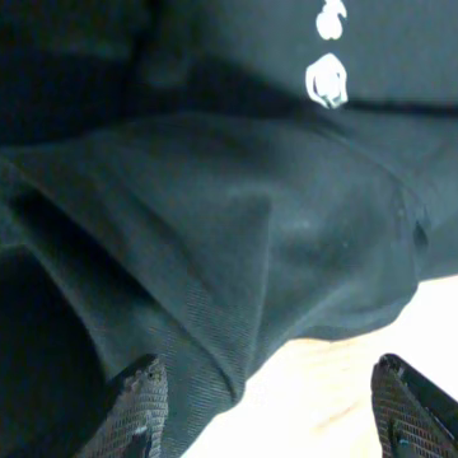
The gripper's remaining advance to be level with the black garment seen at <224, 195> is 7.1 centimeters.
To face the black garment seen at <224, 195> head-on, the hand should translate 1.7 centimeters left and 1.7 centimeters up.
